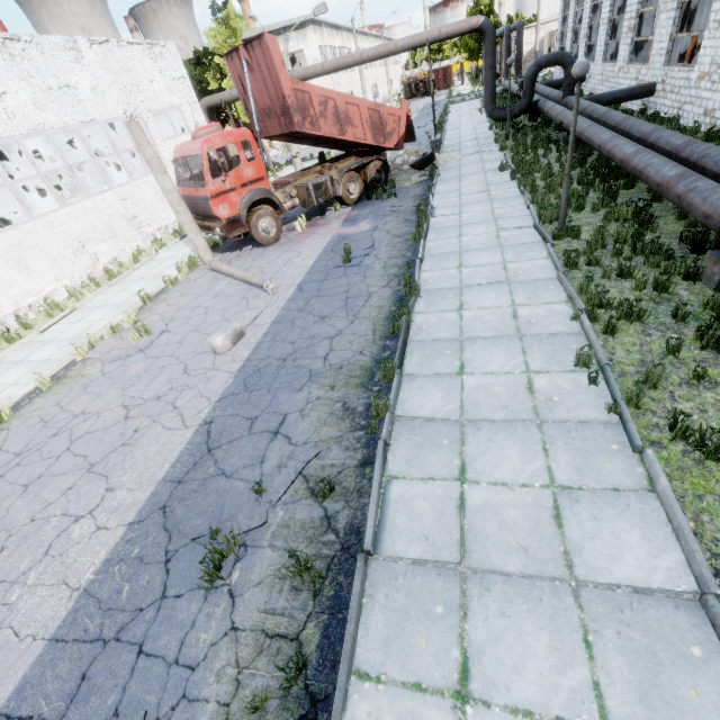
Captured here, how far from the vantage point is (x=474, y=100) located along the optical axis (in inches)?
1505

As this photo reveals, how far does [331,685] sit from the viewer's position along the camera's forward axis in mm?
3178

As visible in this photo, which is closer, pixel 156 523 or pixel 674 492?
pixel 674 492

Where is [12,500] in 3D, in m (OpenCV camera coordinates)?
(-5.66, 2.28, 5.87)

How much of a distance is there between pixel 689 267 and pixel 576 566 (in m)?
6.01

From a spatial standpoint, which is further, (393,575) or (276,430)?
(276,430)

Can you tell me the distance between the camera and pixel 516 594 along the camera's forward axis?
11.2ft

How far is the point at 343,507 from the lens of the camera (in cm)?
449

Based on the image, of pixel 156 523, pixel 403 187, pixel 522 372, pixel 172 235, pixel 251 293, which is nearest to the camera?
pixel 156 523

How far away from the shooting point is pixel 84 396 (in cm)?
793

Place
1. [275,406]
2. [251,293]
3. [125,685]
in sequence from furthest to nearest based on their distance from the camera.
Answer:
1. [251,293]
2. [275,406]
3. [125,685]

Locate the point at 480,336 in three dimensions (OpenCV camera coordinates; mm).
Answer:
(2210, -421, 6578)

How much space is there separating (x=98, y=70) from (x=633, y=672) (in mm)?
23911

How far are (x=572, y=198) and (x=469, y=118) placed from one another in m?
23.8

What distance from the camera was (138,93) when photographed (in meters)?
17.5

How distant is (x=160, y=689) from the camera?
3.43 meters

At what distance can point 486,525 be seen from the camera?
3.96m

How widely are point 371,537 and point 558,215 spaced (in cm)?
965

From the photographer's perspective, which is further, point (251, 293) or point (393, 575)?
point (251, 293)

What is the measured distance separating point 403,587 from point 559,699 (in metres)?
1.44

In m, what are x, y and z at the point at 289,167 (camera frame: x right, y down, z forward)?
(-5.60, -15.37, 28.69)

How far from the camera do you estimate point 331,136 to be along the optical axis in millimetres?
13516

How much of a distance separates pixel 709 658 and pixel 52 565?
707 centimetres
